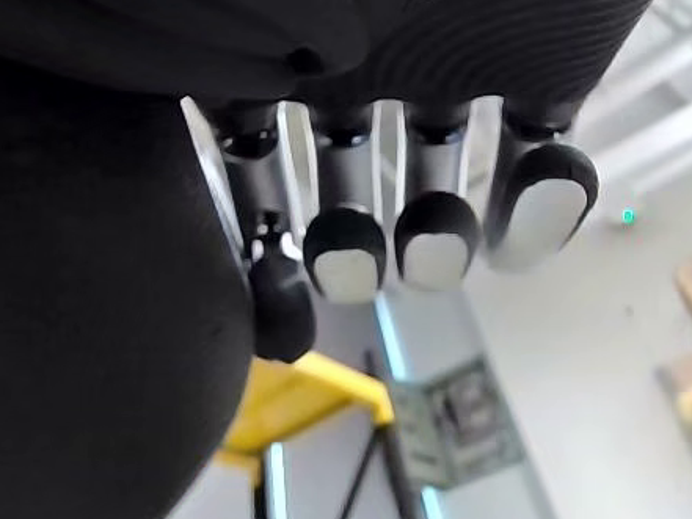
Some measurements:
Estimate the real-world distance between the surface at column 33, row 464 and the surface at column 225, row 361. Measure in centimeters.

3.0 cm

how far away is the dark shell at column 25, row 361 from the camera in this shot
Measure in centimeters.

5.5 cm

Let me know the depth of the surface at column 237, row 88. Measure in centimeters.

6.6 cm

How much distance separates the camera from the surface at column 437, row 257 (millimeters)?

115 mm

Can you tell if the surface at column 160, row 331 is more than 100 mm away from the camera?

No

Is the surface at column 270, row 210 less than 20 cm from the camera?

Yes

